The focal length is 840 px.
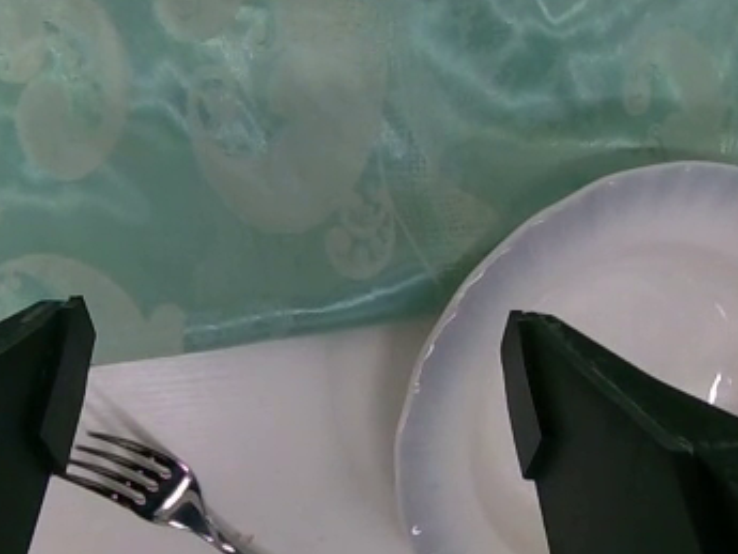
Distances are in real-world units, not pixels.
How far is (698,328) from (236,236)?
0.208 metres

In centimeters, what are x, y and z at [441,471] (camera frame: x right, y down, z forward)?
(2.6, 7.2, 31.7)

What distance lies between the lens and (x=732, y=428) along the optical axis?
9.5cm

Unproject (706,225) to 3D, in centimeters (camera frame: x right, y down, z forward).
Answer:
(12.6, -1.9, 32.0)

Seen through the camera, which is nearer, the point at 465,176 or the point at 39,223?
the point at 39,223

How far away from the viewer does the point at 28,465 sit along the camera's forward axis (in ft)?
0.430

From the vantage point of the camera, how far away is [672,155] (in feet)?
1.114

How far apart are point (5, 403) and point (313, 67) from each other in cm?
19.3

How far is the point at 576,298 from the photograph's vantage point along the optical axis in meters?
0.338

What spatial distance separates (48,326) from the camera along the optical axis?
0.138 m

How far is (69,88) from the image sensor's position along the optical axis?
265 millimetres

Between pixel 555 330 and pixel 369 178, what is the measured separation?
0.176 metres

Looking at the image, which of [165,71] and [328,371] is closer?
[165,71]

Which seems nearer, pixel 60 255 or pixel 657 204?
pixel 60 255

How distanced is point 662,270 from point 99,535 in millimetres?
243

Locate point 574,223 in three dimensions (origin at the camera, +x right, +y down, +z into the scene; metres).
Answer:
(0.072, -0.019, 0.298)

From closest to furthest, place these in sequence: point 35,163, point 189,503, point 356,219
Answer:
point 35,163
point 356,219
point 189,503

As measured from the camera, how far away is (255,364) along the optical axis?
31.8 cm

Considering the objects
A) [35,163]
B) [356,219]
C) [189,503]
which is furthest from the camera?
[189,503]

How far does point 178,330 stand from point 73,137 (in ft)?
0.244

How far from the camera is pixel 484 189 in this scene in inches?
12.44

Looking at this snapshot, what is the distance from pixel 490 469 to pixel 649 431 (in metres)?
0.262

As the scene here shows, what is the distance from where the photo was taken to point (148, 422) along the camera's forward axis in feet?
1.026
